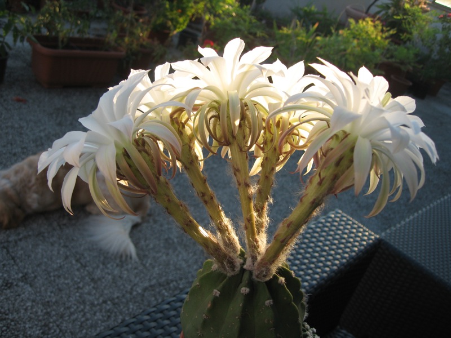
**Question:** Which one is deeper in the image, the terracotta planter at 73,63 or pixel 178,246?
**Answer:** the terracotta planter at 73,63

**Question:** I want to know how far pixel 7,207 is from the camera.
**Answer:** 2.51 meters

**Question:** camera to pixel 215,106 distance pls
**Answer:** 1.48 meters

**Question:** How much distance separates the camera from pixel 427,58?
**Answer:** 5.24 meters

**Question:** how far is it the terracotta planter at 73,63 to pixel 215,106
**Answer:** 2.27 meters

**Question:** Pixel 7,207 is how far from pixel 178,246?
**Answer:** 0.67 meters

